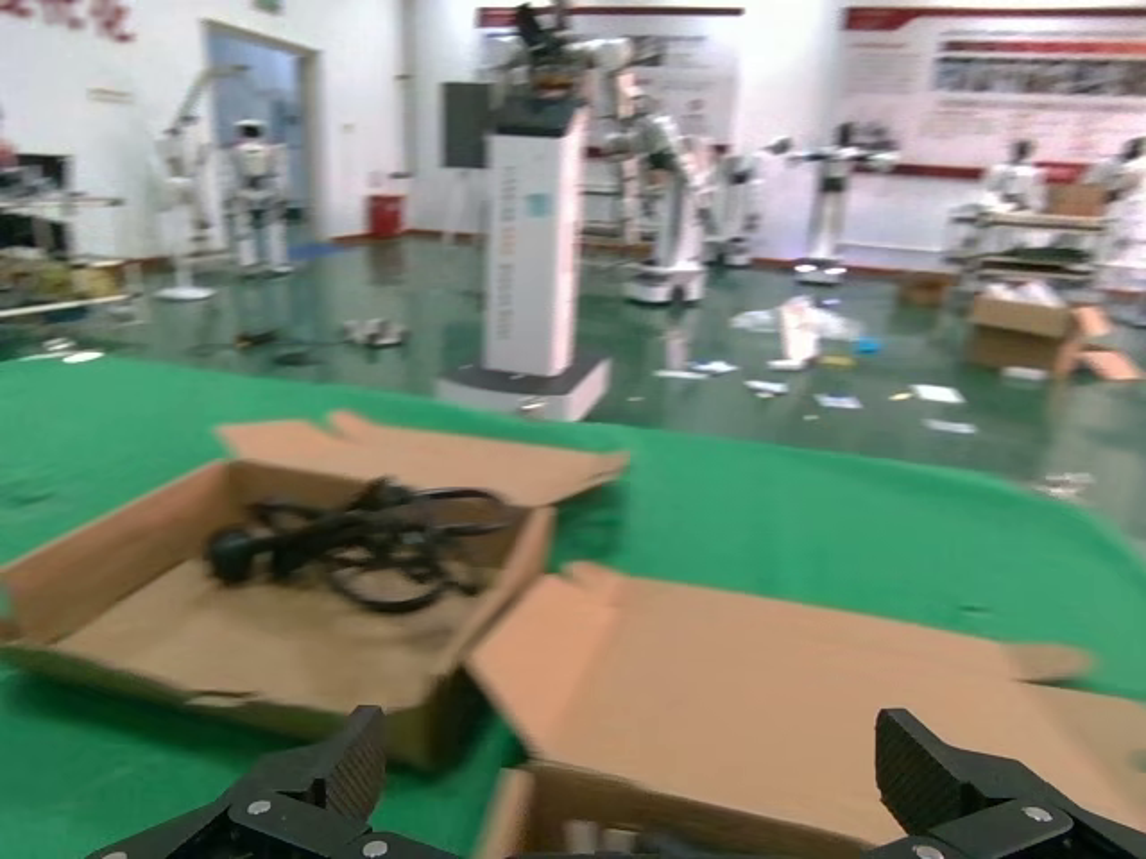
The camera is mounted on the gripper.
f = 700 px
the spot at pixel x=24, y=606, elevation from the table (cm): 3.3
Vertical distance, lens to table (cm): 27.3
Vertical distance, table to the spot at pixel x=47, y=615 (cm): 2.2
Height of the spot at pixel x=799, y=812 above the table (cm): 5.4
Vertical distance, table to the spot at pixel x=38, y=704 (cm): 0.0
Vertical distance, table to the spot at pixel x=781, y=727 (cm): 3.6
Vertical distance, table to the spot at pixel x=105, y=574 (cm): 2.3
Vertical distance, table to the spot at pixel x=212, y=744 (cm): 0.0
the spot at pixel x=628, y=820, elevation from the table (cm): 4.5
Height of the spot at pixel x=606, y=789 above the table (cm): 5.5
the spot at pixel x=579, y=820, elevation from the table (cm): 4.2
